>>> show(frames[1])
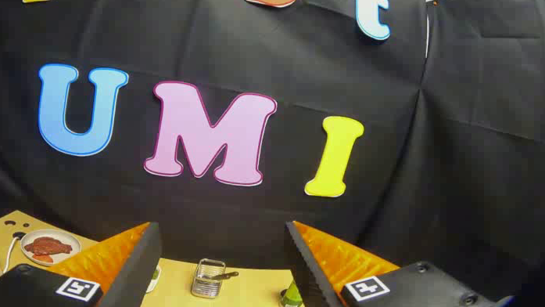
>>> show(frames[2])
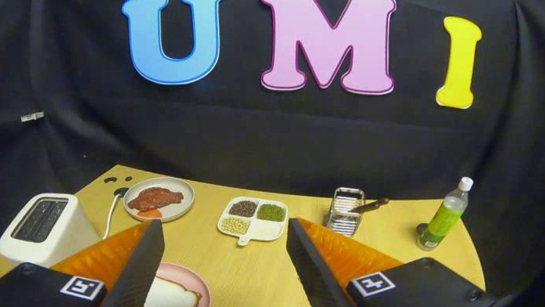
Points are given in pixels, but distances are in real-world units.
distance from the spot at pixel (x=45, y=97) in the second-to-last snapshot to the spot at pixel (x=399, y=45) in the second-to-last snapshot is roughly 1237 millimeters
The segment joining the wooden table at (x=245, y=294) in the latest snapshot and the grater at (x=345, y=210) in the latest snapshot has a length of 300 millimeters.
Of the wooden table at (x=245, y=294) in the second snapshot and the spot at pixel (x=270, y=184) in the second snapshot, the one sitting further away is the spot at pixel (x=270, y=184) in the second snapshot.
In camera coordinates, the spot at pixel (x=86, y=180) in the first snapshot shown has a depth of 651 millimeters.
